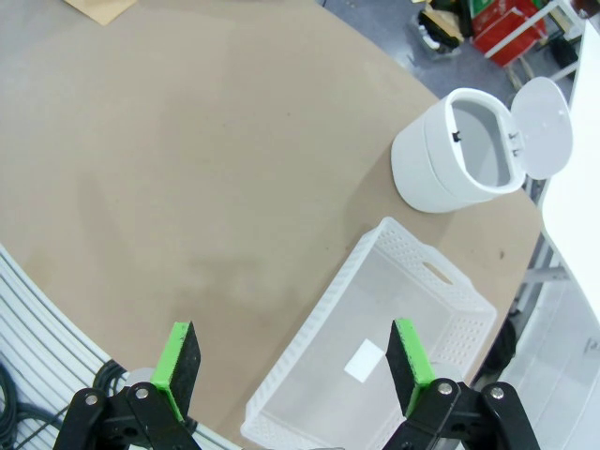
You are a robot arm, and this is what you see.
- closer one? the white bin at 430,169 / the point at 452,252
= white bin at 430,169
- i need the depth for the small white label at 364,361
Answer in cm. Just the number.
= 42.4
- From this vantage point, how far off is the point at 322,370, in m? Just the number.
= 0.411
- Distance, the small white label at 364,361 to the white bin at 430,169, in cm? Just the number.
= 25.9
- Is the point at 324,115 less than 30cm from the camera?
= no
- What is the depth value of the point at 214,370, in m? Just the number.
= 0.380
